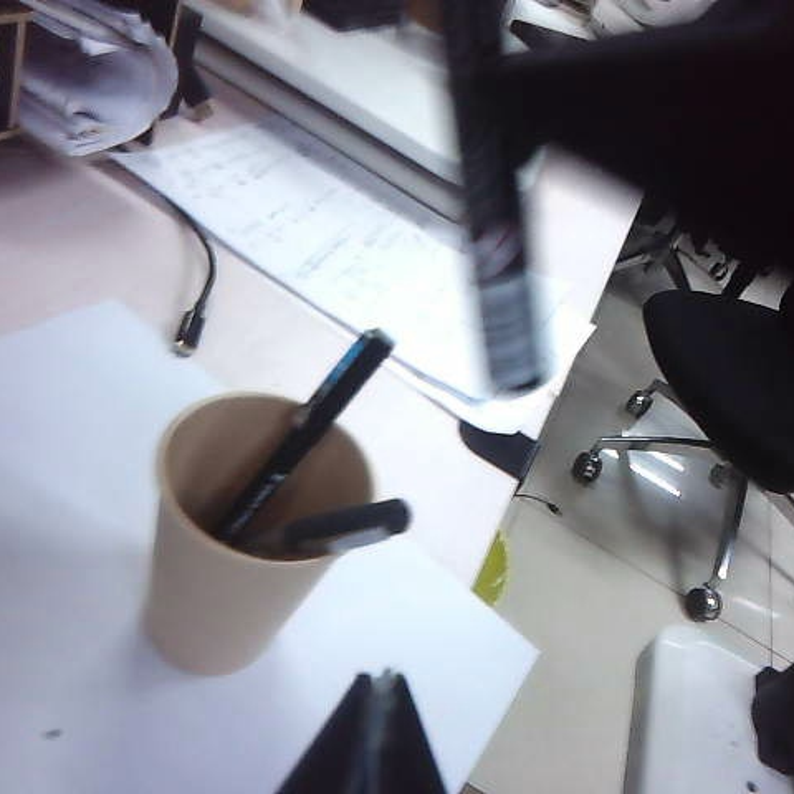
> How far forward along the tool axis does the marker seen at (371,348) sit relative to the gripper's fingertips?
1) 34.2 cm 2) 8.7 cm 3) 17.2 cm
3
> Exercise: find the lateral displacement from the fingertips to the cup seen at (217,604).
1) 7.1 cm right 2) 7.1 cm left
2
> What's the distance from the claw tips to the white paper sheet seen at (37,492)?
1) 12.7 cm 2) 27.7 cm 3) 18.7 cm 4) 8.6 cm
2
> How much lateral travel brings the tool tip in line with the marker seen at (371,348)?
1) 2.2 cm left 2) 2.2 cm right
1
> What distance along the pointing axis separates the jaws from the cup seen at (217,604)?
1) 11.9 cm 2) 8.5 cm 3) 16.7 cm
1
